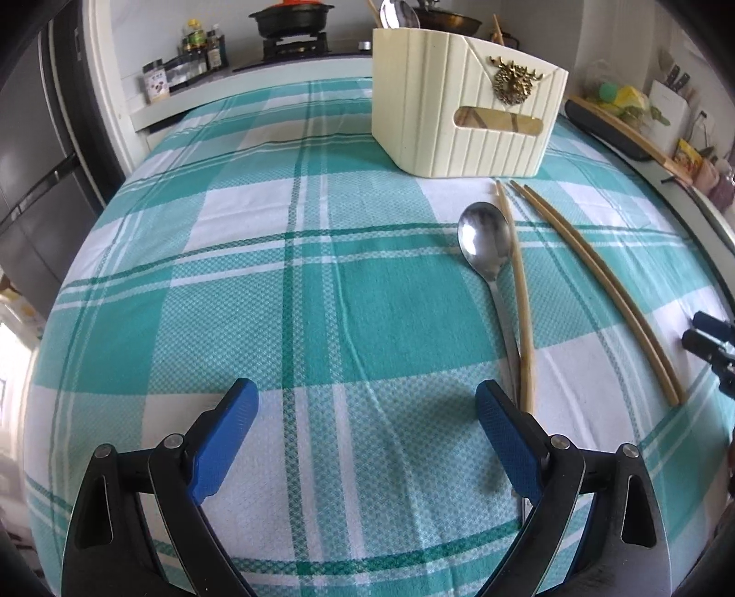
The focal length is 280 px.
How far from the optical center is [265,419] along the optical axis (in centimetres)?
10.1

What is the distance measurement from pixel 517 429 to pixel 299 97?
50.6cm

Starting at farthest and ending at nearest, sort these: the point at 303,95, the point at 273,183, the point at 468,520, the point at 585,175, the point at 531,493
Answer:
the point at 303,95
the point at 585,175
the point at 273,183
the point at 468,520
the point at 531,493

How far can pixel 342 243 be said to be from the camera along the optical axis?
0.157 meters

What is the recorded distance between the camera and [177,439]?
0.066 metres

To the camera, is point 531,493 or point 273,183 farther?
point 273,183

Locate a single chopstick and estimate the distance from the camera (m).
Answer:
(519, 285), 0.137 m

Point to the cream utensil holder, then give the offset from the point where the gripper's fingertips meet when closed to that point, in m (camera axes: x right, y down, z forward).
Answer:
[463,124], offset (0.070, -0.163, 0.033)

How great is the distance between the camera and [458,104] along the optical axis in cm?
15.0

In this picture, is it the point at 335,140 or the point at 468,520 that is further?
the point at 335,140

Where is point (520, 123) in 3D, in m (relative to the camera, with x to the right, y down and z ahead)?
(0.122, -0.143, 0.165)

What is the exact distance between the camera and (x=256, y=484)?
0.085 m

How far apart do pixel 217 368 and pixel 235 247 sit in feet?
0.252

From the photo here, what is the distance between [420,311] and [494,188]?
0.142 meters

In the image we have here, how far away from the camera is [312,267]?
0.146m

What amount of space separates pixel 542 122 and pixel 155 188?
14.31 inches

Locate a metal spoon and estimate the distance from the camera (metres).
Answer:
(484,243), 0.141 metres

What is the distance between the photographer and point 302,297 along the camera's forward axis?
5.30 inches

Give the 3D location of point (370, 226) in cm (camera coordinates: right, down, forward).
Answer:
(0.3, -4.7, 16.5)

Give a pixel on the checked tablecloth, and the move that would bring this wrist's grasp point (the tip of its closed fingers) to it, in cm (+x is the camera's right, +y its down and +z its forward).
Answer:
(275,285), offset (-4.5, -4.4, 0.9)

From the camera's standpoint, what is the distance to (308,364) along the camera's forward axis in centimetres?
11.4
